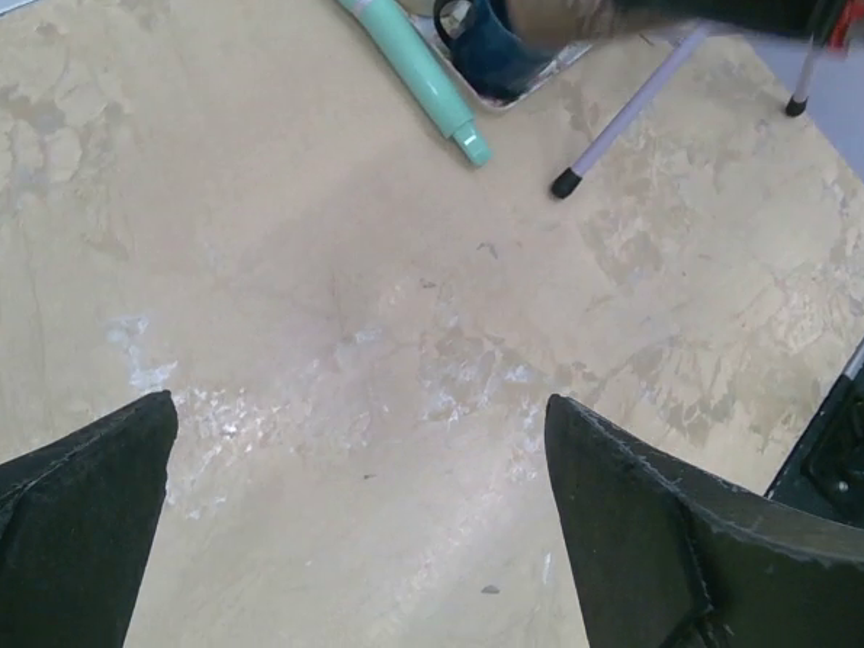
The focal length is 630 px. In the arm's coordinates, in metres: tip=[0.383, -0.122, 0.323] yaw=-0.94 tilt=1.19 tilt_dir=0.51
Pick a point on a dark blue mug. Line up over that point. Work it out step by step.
Dark blue mug: at (494, 38)
Spot straight below the gripper: (249, 479)
Error right in the image ≈ 0.163 m
Error up in the image ≈ 0.348 m
Image right, in the arm's axes = (cos(yaw), sin(yaw)) = (cos(-0.94), sin(-0.94)) = (0.590, -0.808)
Image up, in the arm's axes = (-sin(yaw), cos(yaw)) = (0.808, 0.590)
Move = error right × image right + error up × image up = 0.163 × (0.590, -0.808) + 0.348 × (0.808, 0.590) = (0.377, 0.074) m
Target = tip + move = (0.383, -0.122) + (0.377, 0.074) = (0.760, -0.048) m
Length of the move = √(0.377² + 0.074²) = 0.384 m
Lined up already (within 0.02 m)? 0.384 ≥ 0.02, so no
